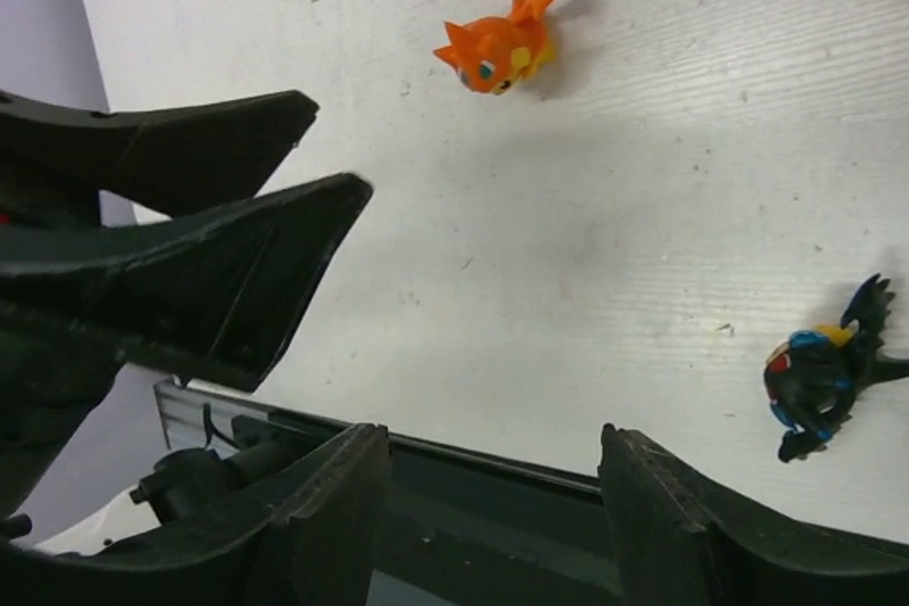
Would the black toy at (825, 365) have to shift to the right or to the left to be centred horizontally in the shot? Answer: Left
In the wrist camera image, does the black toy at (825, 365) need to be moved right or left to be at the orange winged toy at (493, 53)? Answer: Left
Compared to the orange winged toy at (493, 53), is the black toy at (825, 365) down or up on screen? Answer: Down
